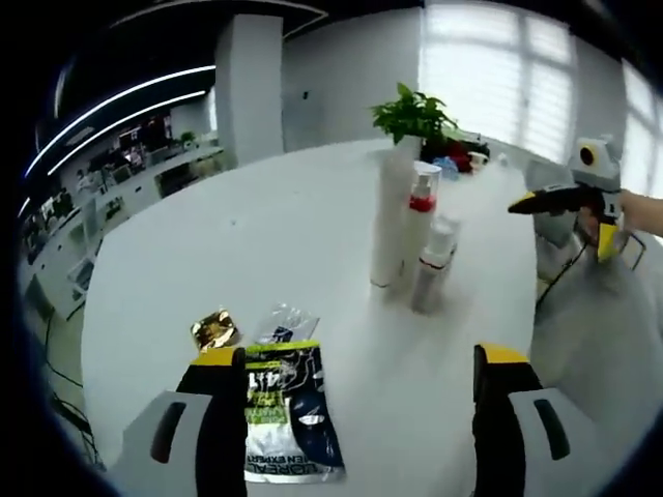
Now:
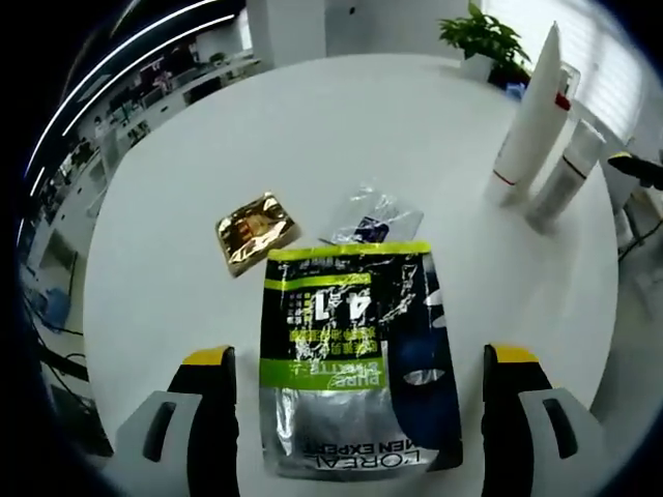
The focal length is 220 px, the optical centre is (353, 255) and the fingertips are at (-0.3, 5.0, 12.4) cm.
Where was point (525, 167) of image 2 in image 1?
[393, 270]
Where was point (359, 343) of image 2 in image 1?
[273, 399]
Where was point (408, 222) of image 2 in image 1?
[306, 327]
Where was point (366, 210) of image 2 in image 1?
[280, 321]
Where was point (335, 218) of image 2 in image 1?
[261, 327]
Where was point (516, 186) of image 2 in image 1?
[388, 287]
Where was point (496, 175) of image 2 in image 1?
[372, 281]
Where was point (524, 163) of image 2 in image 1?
[390, 268]
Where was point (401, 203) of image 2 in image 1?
[303, 314]
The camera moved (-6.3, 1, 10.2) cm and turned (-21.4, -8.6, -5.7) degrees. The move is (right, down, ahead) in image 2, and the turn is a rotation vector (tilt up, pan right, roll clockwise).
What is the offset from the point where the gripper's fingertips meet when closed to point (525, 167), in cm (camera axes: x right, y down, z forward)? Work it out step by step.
Match in image 1: (393, 270)
Lens distortion: too large to triangulate
Depth by eye ≈ 13.8 cm
Right of the camera ≈ 15.3 cm
Down from the camera ≈ -7.8 cm
Offset = (right, down, depth) - fingertips = (15.3, -7.8, 13.8) - (-0.3, 5.0, 12.4) = (15.6, -12.8, 1.4) cm
Between the fingers? no
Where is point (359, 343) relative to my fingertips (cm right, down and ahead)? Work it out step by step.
Match in image 1: (273, 399)
Lens distortion: too large to triangulate
Depth by eye ≈ 12.0 cm
Right of the camera ≈ 0.3 cm
Down from the camera ≈ 5.1 cm
Offset = (right, down, depth) - fingertips = (0.3, 5.1, 12.0) - (-0.3, 5.0, 12.4) = (0.6, 0.1, -0.4) cm
Between the fingers? yes
